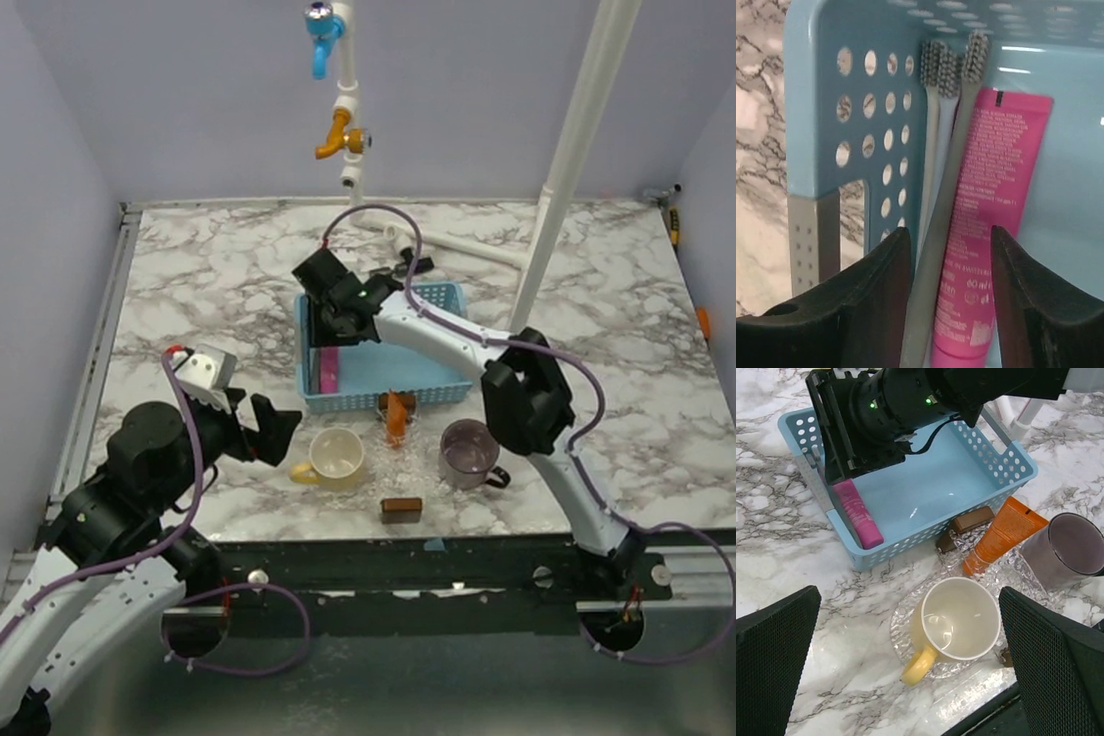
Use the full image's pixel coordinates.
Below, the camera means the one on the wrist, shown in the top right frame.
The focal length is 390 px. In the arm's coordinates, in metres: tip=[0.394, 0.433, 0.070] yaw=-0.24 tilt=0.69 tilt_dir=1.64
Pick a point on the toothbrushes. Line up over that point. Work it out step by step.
Toothbrushes: at (948, 169)
Going straight down, the gripper lands at: (967, 217)
Offset right in the picture ~ -0.008 m
Offset up in the picture ~ 0.022 m
Picture right, in the arm's axes = (cos(yaw), sin(yaw)) = (cos(-0.24), sin(-0.24)) = (0.971, -0.238)
Picture up, in the arm's axes = (-sin(yaw), cos(yaw)) = (0.238, 0.971)
Move = offset right * picture right + offset up * picture up = -0.008 * (0.971, -0.238) + 0.022 * (0.238, 0.971) = (-0.003, 0.023) m
New position = tip + move = (0.394, 0.433) + (-0.003, 0.023) = (0.391, 0.456) m
Length of the move = sqrt((-0.003)**2 + 0.023**2) = 0.023 m
Lined up to begin with (within 0.02 m)? 0.023 >= 0.02, so no
